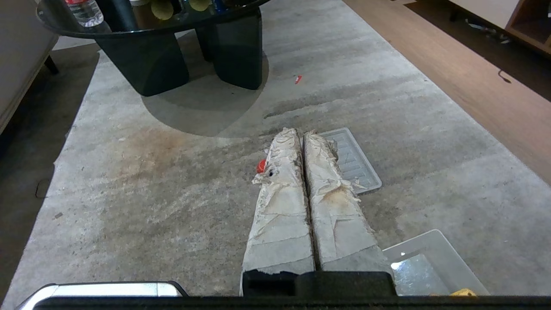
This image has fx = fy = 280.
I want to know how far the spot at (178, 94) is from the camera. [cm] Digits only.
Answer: 125.0
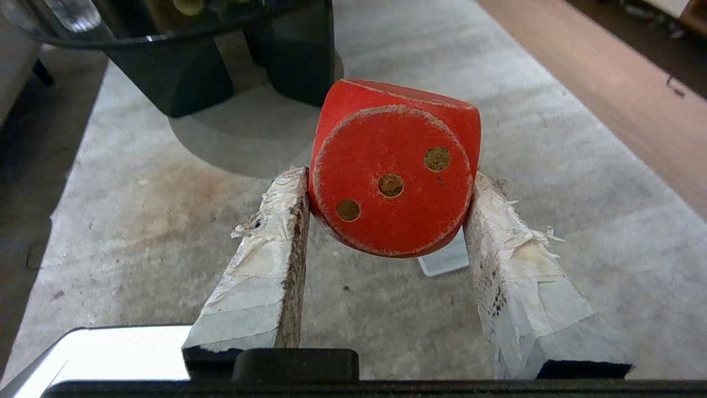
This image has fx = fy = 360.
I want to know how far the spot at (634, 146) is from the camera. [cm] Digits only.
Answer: 91.3
